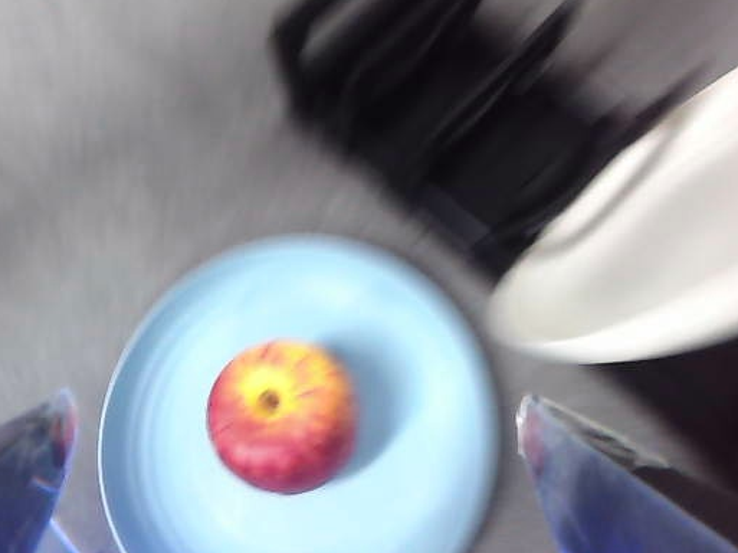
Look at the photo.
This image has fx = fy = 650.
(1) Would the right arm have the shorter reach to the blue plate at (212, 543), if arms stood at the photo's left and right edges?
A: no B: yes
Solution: A
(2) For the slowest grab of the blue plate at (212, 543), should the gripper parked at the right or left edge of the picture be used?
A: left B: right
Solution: B
